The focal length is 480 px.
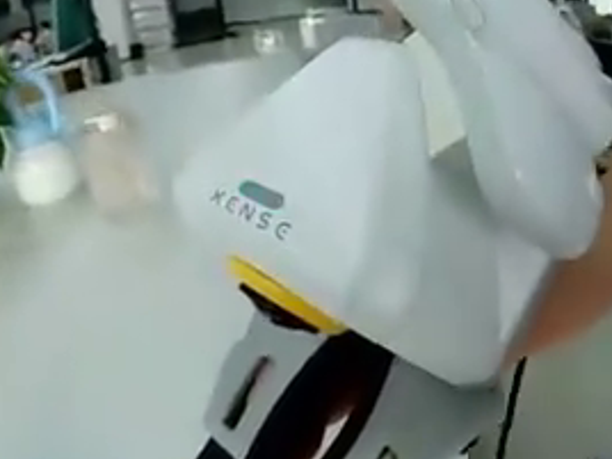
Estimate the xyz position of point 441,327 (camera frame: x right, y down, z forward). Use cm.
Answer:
(2.4, 1.7, 8.1)

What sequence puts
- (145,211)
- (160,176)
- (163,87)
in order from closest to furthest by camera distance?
(145,211)
(160,176)
(163,87)

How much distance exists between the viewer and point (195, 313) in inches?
16.61

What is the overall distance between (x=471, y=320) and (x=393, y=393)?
4.8 centimetres

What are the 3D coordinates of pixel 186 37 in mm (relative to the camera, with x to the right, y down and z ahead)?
(-1424, -2427, 5595)

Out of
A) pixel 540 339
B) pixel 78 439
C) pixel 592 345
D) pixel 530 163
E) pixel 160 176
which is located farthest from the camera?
pixel 160 176

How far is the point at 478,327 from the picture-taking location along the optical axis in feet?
0.276

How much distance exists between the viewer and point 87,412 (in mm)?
324

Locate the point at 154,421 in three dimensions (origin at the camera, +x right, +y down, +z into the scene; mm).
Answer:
(-106, 139, 316)

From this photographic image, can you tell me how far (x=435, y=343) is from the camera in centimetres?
8.3

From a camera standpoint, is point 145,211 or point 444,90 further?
point 145,211

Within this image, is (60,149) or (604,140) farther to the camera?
(60,149)

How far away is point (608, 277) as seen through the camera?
0.460 ft

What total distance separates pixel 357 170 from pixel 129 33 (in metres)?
6.280

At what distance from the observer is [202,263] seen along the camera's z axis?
0.495 m

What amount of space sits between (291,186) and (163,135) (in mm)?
890

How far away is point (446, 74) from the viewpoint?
0.247ft

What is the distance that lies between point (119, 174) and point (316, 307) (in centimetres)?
53.5

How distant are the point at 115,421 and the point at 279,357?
238mm

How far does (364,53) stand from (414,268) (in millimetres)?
39

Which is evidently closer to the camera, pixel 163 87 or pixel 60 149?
pixel 60 149

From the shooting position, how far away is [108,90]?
4.660ft

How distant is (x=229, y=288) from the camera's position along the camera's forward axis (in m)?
0.454
